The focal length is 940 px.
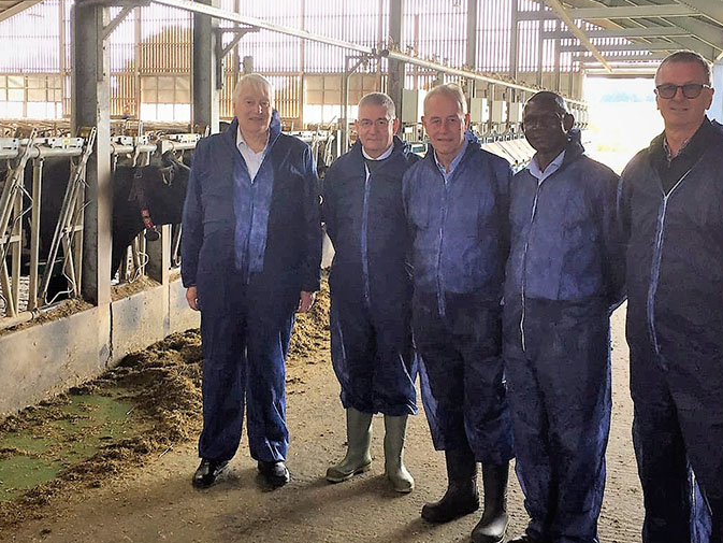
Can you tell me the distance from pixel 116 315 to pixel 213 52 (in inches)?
114

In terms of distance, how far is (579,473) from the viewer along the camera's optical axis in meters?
3.43

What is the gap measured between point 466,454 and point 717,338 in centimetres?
131

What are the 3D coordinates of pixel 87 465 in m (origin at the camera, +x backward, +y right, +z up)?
(-4.44, -1.30, -0.92)

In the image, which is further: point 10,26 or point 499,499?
point 10,26

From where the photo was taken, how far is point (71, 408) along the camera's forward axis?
533cm

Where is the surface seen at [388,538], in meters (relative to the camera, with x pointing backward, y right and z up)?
(-3.76, 0.10, -1.05)

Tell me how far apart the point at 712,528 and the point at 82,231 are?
4325 mm

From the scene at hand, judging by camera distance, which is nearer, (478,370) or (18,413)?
(478,370)

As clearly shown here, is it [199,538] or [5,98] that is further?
[5,98]

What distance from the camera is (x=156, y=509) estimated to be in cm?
399

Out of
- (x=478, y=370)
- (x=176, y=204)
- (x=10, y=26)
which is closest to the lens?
(x=478, y=370)

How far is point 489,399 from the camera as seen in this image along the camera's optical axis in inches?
147

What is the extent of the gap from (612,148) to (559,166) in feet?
128

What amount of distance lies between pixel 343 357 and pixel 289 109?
70.1 feet

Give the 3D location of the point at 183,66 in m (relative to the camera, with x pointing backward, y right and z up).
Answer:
(-26.22, -5.01, 5.76)

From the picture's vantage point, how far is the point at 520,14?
21.9 metres

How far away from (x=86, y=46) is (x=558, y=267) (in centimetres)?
383

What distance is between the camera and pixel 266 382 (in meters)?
4.32

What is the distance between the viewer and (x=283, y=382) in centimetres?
439

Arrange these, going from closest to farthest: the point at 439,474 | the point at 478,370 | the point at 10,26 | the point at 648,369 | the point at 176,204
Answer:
the point at 648,369 → the point at 478,370 → the point at 439,474 → the point at 176,204 → the point at 10,26

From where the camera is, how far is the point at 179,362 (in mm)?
6206

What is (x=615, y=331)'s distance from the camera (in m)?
7.97
